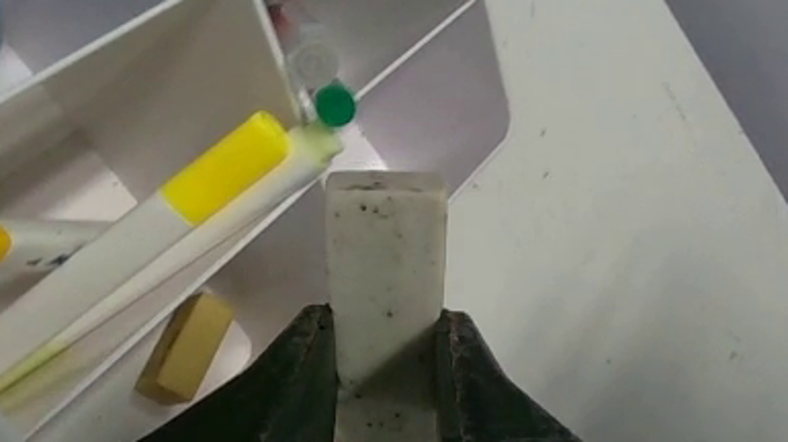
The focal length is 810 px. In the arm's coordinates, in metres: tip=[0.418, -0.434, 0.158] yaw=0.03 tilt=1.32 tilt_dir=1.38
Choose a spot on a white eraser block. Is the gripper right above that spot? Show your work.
White eraser block: pixel (385, 260)
Spot straight below the gripper: (387, 327)
Error right in the picture ≈ -0.013 m
Error up in the picture ≈ 0.006 m
Picture right, in the arm's axes = (cos(yaw), sin(yaw)) = (cos(0.03), sin(0.03)) = (1.000, 0.030)
Picture up, in the arm's axes = (-sin(yaw), cos(yaw)) = (-0.030, 1.000)
Move = error right × picture right + error up × picture up = -0.013 × (1.000, 0.030) + 0.006 × (-0.030, 1.000) = (-0.013, 0.006) m
Target = tip + move = (0.418, -0.434) + (-0.013, 0.006) = (0.405, -0.428) m
Length of the move = √((-0.013)² + 0.006²) = 0.014 m
Lined up (within 0.02 m)? 0.014 < 0.02, so yes
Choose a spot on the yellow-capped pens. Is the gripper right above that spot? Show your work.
Yellow-capped pens: pixel (230, 164)
Spot straight below the gripper: (387, 327)
Error right in the picture ≈ -0.016 m
Error up in the picture ≈ 0.043 m
Picture right, in the arm's axes = (cos(yaw), sin(yaw)) = (cos(0.03), sin(0.03)) = (1.000, 0.030)
Picture up, in the arm's axes = (-sin(yaw), cos(yaw)) = (-0.030, 1.000)
Move = error right × picture right + error up × picture up = -0.016 × (1.000, 0.030) + 0.043 × (-0.030, 1.000) = (-0.017, 0.043) m
Target = tip + move = (0.418, -0.434) + (-0.017, 0.043) = (0.401, -0.391) m
Length of the move = √((-0.017)² + 0.043²) = 0.046 m
Lined up (within 0.02 m)? 0.046 ≥ 0.02, so no
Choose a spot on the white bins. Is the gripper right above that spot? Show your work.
White bins: pixel (463, 74)
Spot straight below the gripper: (387, 327)
Error right in the picture ≈ 0.081 m
Error up in the picture ≈ 0.116 m
Picture right, in the arm's axes = (cos(yaw), sin(yaw)) = (cos(0.03), sin(0.03)) = (1.000, 0.030)
Picture up, in the arm's axes = (-sin(yaw), cos(yaw)) = (-0.030, 1.000)
Move = error right × picture right + error up × picture up = 0.081 × (1.000, 0.030) + 0.116 × (-0.030, 1.000) = (0.078, 0.118) m
Target = tip + move = (0.418, -0.434) + (0.078, 0.118) = (0.496, -0.316) m
Length of the move = √(0.078² + 0.118²) = 0.141 m
Lined up (within 0.02 m)? 0.141 ≥ 0.02, so no
